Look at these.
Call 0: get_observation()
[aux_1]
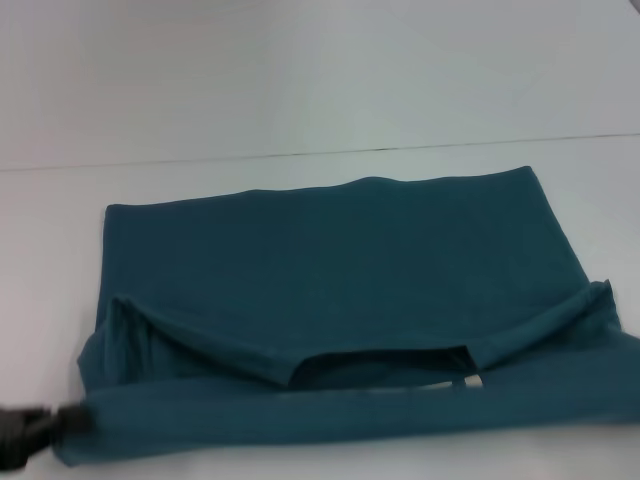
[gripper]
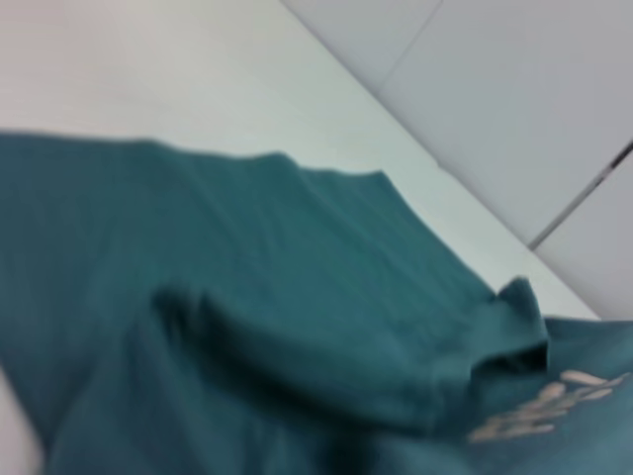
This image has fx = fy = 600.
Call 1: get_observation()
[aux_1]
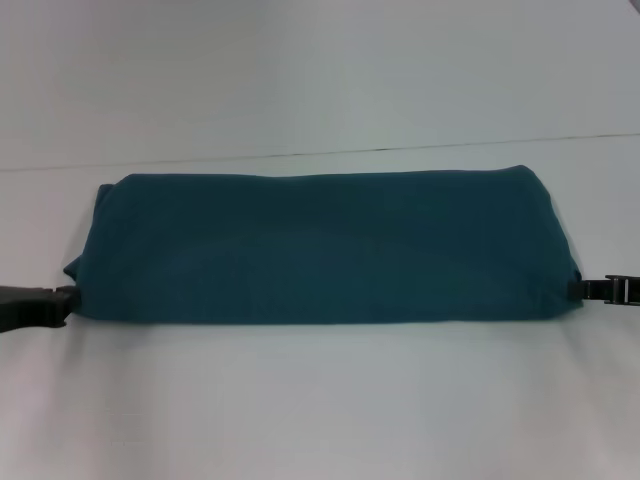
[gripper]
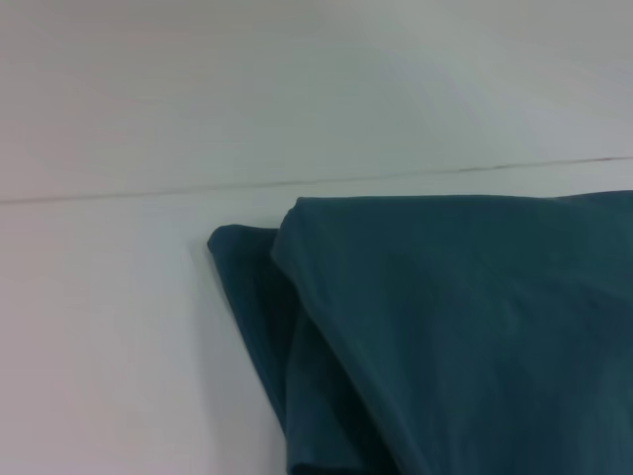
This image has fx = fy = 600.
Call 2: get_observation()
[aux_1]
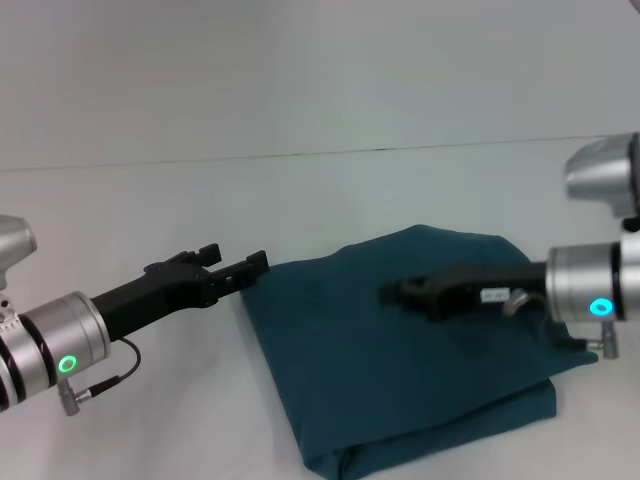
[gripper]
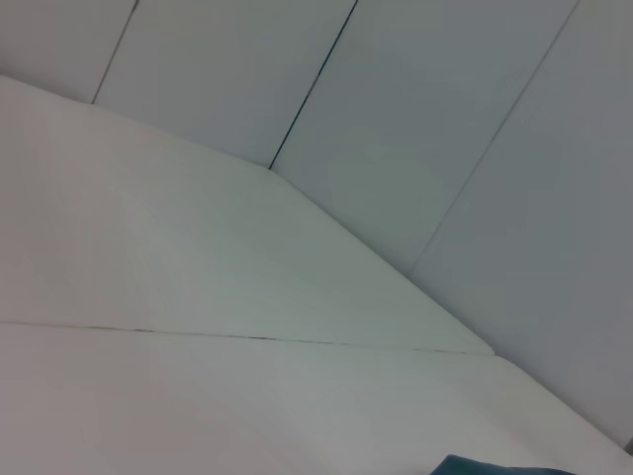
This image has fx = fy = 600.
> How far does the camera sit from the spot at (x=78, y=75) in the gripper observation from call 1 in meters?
0.433
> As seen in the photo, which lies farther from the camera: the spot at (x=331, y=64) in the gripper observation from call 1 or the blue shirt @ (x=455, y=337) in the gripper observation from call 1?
spot at (x=331, y=64) in the gripper observation from call 1
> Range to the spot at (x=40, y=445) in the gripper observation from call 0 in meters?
0.245
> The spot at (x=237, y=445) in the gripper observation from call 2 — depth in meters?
0.349
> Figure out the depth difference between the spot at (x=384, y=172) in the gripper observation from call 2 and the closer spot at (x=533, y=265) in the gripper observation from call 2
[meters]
0.188
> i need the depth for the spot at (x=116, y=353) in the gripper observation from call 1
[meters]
0.262
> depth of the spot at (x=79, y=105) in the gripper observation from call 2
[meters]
0.871
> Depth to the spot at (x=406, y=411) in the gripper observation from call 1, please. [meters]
0.259
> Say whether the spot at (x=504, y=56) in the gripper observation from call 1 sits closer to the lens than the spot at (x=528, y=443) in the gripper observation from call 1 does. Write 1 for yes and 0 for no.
0
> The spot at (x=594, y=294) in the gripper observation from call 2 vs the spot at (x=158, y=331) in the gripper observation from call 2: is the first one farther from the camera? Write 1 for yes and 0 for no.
1
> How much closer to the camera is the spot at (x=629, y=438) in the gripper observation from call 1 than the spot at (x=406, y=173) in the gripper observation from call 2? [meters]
0.728
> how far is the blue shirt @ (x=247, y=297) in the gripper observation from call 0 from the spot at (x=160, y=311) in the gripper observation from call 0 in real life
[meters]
0.072
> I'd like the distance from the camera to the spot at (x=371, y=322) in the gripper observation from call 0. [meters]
0.451
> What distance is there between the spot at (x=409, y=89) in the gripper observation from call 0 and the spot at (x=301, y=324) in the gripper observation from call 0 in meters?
0.750
